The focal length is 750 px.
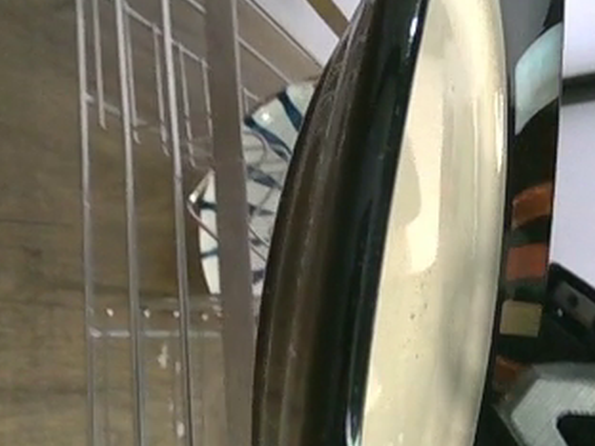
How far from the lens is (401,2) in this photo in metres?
0.078

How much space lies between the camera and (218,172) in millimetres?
296

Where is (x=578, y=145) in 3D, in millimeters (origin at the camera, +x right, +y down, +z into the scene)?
(337, -93, 895)

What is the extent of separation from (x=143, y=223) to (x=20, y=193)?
0.101 m

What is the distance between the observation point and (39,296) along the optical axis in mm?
337

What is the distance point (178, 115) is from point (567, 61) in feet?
1.737

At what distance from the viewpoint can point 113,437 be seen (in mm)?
374

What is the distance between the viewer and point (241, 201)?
0.949ft

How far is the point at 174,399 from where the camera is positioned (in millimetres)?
433

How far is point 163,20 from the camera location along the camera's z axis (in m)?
0.477

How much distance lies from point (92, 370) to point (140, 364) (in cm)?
4.0

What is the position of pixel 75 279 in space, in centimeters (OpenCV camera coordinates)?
(-10.8, 2.7, 36.3)

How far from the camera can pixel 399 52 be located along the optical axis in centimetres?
7.7

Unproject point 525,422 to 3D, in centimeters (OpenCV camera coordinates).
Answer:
(6.0, 5.3, 19.8)

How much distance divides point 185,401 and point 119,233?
0.109 metres

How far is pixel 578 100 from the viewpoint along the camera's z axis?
0.882 meters

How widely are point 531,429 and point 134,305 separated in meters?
0.235
